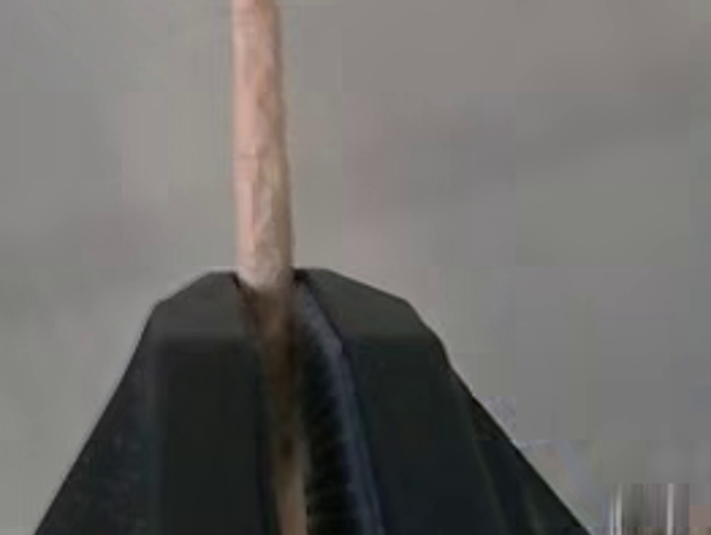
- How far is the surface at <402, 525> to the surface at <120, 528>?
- 1.7 cm
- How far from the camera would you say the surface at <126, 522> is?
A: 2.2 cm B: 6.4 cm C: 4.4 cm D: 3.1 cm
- B
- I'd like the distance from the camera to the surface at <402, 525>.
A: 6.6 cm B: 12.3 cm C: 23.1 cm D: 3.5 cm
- A
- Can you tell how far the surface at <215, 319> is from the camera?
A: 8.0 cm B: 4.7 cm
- A
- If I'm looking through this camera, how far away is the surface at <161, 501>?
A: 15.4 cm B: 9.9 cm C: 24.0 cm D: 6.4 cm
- D
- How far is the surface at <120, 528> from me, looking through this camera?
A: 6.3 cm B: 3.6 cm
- A
